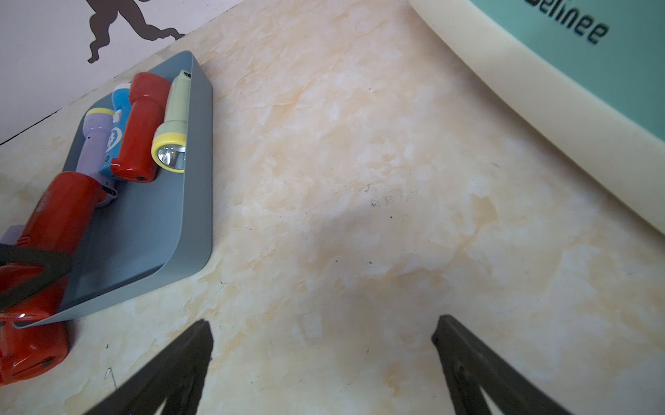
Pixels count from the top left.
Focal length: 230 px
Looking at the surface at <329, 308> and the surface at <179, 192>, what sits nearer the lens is the surface at <329, 308>.
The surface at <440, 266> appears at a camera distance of 154 mm.
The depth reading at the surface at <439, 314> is 144 mm.
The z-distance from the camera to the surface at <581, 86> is 119 mm.
